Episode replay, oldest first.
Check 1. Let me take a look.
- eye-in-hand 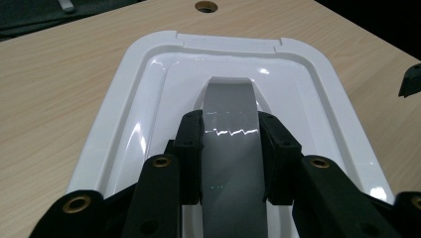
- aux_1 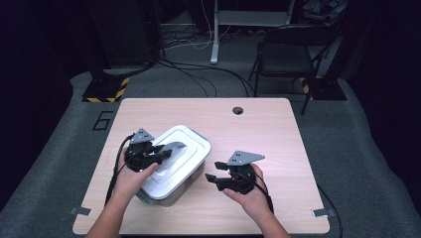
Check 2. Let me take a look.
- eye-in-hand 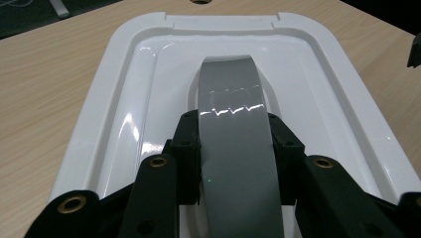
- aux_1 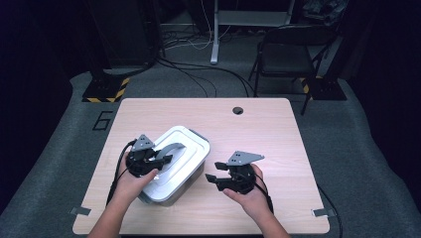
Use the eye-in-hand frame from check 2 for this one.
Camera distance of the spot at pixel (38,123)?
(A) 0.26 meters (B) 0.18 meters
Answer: (A)
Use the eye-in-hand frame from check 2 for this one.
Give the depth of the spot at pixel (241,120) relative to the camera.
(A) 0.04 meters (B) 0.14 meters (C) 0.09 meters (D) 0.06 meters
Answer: (C)
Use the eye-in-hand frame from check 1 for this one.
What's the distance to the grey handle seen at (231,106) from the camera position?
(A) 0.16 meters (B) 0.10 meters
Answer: (B)
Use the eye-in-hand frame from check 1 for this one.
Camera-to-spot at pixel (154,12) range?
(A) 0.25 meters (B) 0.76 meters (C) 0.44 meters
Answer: (C)
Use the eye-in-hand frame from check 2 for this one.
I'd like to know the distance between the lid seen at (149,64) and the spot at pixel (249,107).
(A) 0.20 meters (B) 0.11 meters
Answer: (B)
